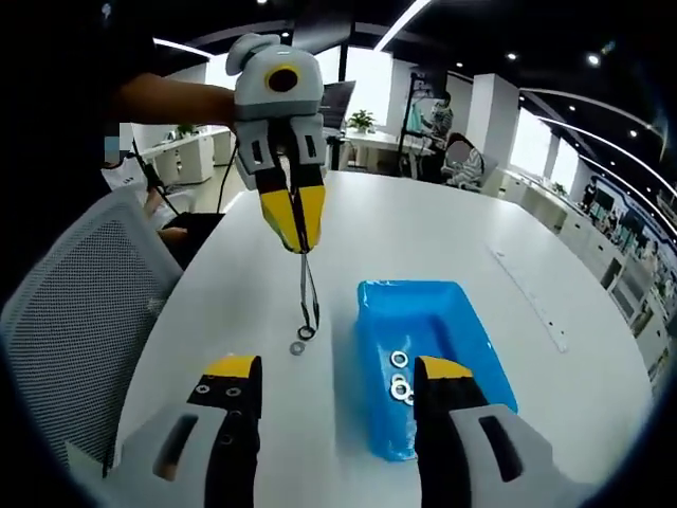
- Is the spot at pixel (399, 326) more in the foreground than the spot at pixel (398, 109)?
a. Yes b. No
- a
- Which is closer to where the photo was taken from, the spot at pixel (483, 108) or the spot at pixel (458, 238)?
a. the spot at pixel (458, 238) b. the spot at pixel (483, 108)
- a
- distance camera the spot at pixel (475, 161)
a. 0.98 metres b. 1.71 metres
- b
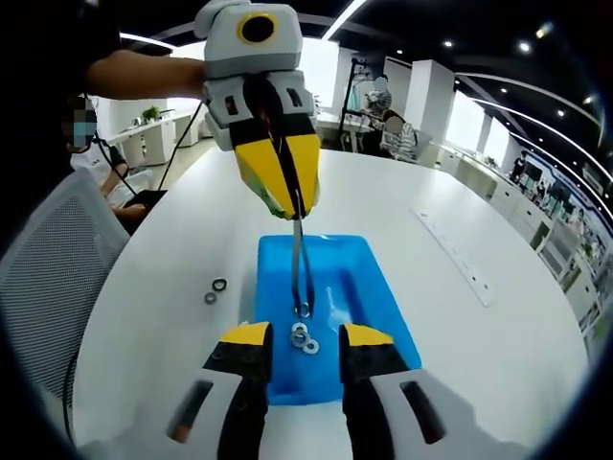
- Is the white power strip near (455, 253) more in the foreground than the blue container near (330, 278)?
a. Yes b. No
- b
- Which is closer to where the photo was taken from, the spot at pixel (436, 266) or the spot at pixel (425, 295)?
a. the spot at pixel (425, 295) b. the spot at pixel (436, 266)
- a
- distance camera the spot at pixel (300, 272)
a. 0.25 metres b. 0.13 metres c. 0.46 metres
- a
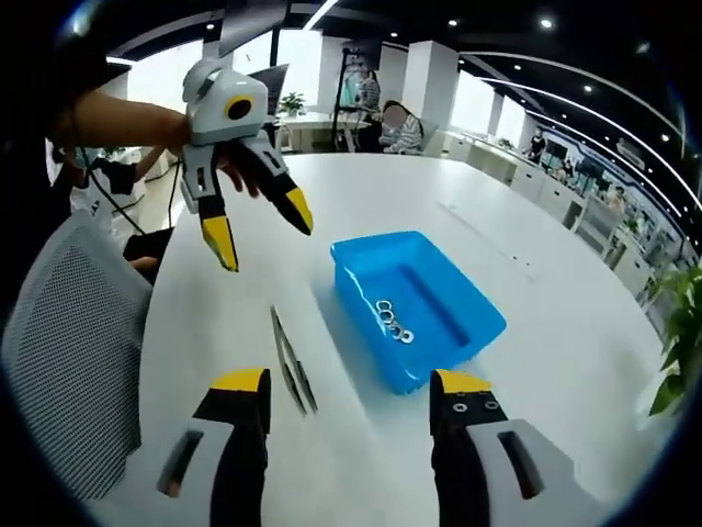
- Is the container near (439, 298) more in the foreground than the tweezers near (297, 363)?
a. No b. Yes
- a
- Which is closer to where the photo was taken from, the spot at pixel (443, 287) or the spot at pixel (520, 110)?
a. the spot at pixel (520, 110) b. the spot at pixel (443, 287)
- b
- distance camera the spot at pixel (385, 113)
a. 0.93 metres b. 1.91 metres
- b
